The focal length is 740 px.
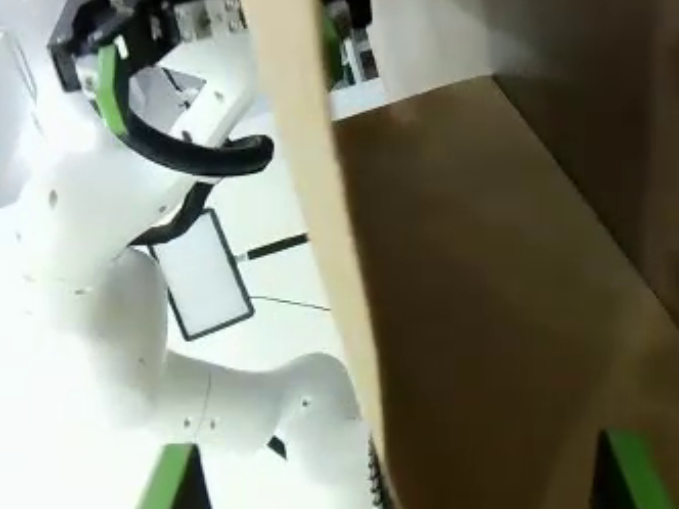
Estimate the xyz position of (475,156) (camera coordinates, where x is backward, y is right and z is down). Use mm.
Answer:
(-291, 54, -39)

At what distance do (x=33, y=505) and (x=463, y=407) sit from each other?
1.80 metres

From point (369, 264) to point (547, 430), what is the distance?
0.09 meters

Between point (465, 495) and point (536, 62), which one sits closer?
point (465, 495)

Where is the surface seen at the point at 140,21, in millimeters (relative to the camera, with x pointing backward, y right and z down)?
(-323, -93, -107)

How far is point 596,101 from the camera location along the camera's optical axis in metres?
0.22

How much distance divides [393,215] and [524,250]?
5.4cm

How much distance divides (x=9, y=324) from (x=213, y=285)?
1002 millimetres

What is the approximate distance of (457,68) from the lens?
415mm

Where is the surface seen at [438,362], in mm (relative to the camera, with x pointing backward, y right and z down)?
(-220, 30, 33)

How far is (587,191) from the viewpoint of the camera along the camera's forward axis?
10.01 inches

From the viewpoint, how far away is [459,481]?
0.19m

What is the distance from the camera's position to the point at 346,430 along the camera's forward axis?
0.91 meters

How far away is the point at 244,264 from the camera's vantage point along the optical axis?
1.21 m

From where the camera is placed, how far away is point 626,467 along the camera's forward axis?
0.12m

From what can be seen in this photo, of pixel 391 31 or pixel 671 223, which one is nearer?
pixel 671 223

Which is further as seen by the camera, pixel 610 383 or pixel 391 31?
pixel 391 31

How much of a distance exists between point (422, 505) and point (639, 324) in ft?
0.28

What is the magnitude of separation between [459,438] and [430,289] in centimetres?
6.0

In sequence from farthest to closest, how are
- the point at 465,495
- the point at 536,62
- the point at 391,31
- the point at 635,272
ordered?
the point at 391,31 > the point at 536,62 > the point at 635,272 > the point at 465,495

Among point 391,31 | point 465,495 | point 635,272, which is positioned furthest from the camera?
point 391,31

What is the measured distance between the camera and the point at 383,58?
0.79 meters

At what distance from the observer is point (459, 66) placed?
1.327 ft
